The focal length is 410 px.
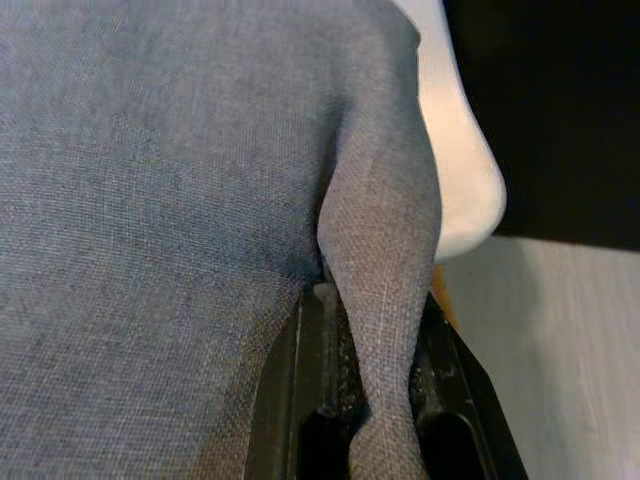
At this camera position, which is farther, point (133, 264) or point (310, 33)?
point (310, 33)

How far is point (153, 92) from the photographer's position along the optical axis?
0.379 ft

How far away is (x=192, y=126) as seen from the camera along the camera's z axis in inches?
4.34

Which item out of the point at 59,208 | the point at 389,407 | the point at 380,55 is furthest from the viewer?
the point at 380,55

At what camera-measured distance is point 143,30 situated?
0.126 m

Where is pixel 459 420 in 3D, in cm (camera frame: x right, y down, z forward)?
(2.1, 2.9, 6.2)

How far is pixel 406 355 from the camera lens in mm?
70

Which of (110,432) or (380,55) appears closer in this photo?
(110,432)

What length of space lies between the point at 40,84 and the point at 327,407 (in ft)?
0.371

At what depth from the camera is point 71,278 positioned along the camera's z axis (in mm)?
88

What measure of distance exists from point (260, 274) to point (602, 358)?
72.6cm

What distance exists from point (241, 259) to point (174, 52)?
71 mm

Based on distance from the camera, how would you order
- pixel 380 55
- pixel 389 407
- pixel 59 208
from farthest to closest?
pixel 380 55, pixel 59 208, pixel 389 407

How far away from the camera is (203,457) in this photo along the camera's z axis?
77 millimetres

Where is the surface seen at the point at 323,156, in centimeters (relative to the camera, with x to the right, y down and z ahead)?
(0.1, -2.2, 11.4)

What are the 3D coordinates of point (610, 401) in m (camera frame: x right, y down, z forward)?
(0.424, 0.243, 0.591)

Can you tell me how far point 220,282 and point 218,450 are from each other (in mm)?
36

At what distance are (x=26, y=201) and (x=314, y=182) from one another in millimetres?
68

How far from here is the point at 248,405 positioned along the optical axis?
0.274 feet

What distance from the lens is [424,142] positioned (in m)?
0.111

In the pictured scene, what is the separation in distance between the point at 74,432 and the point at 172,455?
18 millimetres

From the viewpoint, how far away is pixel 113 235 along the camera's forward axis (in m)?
0.094
